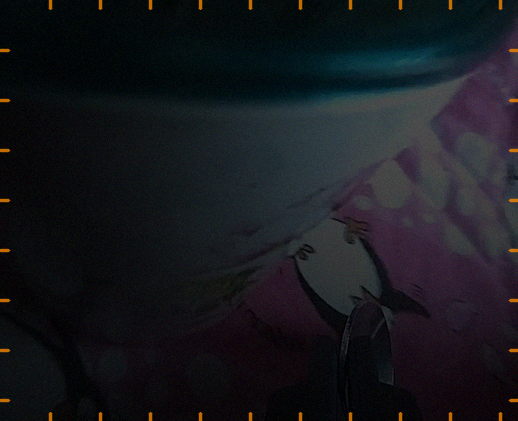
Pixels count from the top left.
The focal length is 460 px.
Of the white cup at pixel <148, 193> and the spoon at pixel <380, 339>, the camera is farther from the spoon.
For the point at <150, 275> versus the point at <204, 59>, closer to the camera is the point at <204, 59>.
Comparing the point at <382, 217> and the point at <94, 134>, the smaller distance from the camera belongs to the point at <94, 134>.
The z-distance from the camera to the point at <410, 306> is 15.6 cm.
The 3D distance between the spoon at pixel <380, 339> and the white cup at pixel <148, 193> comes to 8.8 cm.
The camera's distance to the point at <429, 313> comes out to 15.7 cm.
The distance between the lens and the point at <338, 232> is 16.6 cm.
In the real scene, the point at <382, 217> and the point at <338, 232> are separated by 2.1 cm, point to point.
